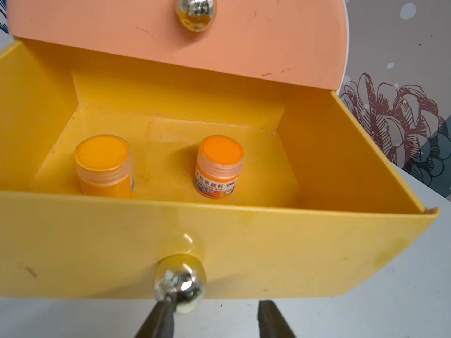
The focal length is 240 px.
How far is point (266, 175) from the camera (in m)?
0.220
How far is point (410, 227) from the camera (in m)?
0.107
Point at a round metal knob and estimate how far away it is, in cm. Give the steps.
Pixel: (179, 277)
Edge pixels: (154, 283), (205, 283)
Span in the image = 205 − 154 = 51 px
True span ≈ 2.1 cm
Depth = focal length × true span ÷ span in the image = 240 × 2.1 ÷ 51 = 9.9 cm
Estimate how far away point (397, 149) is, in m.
0.506
